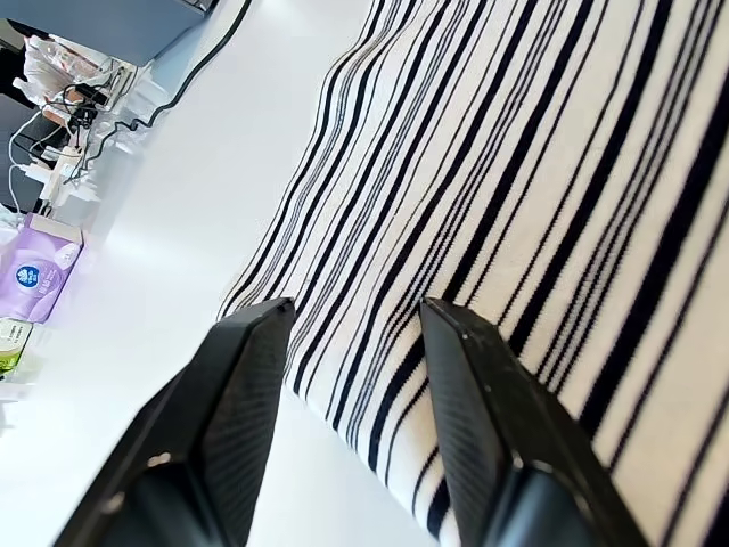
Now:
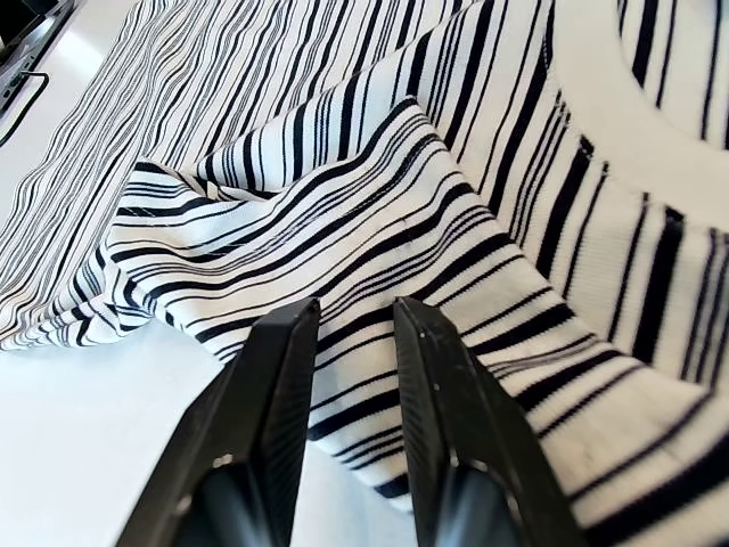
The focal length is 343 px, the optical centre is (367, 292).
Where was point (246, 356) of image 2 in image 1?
on the gripper
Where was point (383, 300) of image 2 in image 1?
moved
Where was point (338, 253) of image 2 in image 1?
moved
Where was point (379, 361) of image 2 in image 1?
moved
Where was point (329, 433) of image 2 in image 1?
moved
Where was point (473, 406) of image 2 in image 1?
on the gripper
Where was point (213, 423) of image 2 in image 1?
on the gripper
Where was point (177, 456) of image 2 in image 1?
on the gripper
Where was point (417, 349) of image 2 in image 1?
on the gripper
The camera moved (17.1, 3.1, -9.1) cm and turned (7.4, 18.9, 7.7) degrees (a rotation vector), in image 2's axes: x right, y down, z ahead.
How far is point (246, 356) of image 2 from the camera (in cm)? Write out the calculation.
In image 1: it moves with the camera, so can't triangulate
Depth by eye ≈ 6.8 cm
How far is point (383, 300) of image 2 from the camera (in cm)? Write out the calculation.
In image 1: it moved, so can't triangulate
Depth by eye ≈ 10.6 cm
